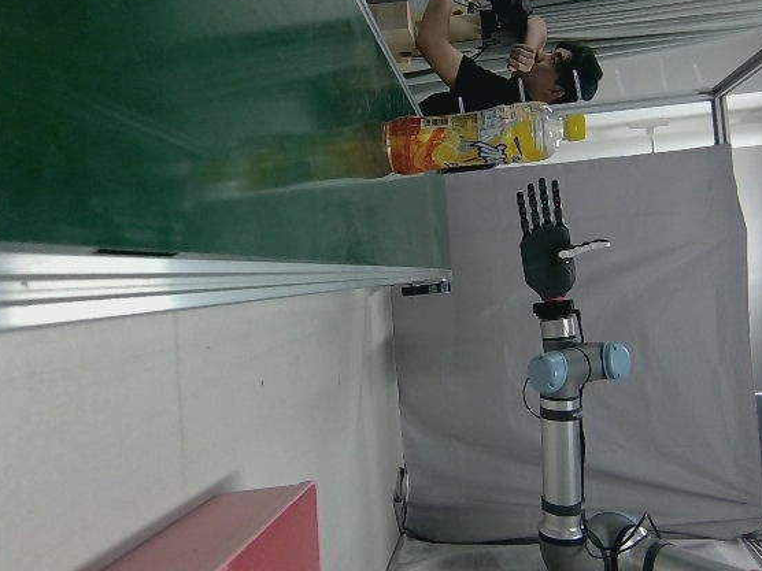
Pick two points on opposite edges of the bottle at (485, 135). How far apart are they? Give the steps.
Actual span ≈ 6.5 cm
Opposite edges: (483, 109), (489, 164)
Span in the image = √((489 − 483)² + (164 − 109)²) = 55 px
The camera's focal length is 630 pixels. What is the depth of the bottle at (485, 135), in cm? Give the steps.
Distance from the camera = focal length × actual span / span in the image = 630 × 6.5 / 55 = 74.5 cm
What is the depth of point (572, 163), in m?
1.72
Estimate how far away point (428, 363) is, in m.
1.75
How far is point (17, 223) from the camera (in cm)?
15.1
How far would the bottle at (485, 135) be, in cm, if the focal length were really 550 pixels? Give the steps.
Distance from the camera = focal length × actual span / span in the image = 550 × 6.5 / 55 = 65.0 cm
